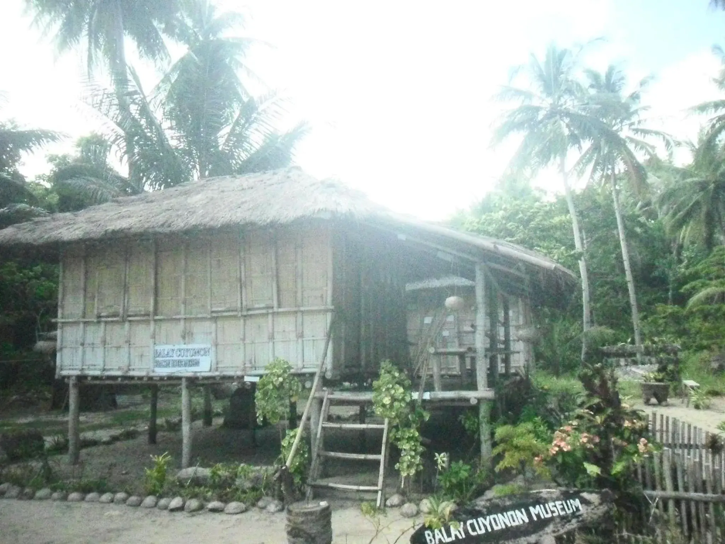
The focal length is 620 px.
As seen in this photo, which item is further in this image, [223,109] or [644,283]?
[644,283]

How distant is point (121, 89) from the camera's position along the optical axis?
17281mm

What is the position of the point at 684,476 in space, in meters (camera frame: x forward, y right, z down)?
(5.05, 2.64, 1.67)

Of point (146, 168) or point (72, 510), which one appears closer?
point (72, 510)

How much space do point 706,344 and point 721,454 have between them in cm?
1513

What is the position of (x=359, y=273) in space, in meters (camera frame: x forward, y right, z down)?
(9.27, -0.04, 0.03)

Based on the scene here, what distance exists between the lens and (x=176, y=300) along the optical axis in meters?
9.01

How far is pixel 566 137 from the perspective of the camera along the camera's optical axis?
21328 millimetres

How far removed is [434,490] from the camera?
24.3 feet

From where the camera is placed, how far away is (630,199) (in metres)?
28.5

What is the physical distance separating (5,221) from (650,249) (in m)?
24.7

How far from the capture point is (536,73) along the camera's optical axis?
72.7ft

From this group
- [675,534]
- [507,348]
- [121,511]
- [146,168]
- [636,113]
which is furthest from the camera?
[636,113]

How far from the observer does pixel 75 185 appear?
16.4 metres

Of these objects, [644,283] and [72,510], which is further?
[644,283]

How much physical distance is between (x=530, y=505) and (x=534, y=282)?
6082mm

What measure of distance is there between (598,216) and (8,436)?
22.6m

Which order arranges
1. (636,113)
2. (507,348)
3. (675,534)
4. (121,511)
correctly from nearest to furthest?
1. (675,534)
2. (121,511)
3. (507,348)
4. (636,113)

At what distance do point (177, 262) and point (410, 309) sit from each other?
7.40m

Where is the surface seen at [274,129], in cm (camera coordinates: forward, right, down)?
(1809, -258, -419)

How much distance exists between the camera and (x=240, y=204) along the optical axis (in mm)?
8312

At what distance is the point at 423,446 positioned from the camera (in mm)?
8375

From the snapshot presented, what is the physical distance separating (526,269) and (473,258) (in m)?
0.86
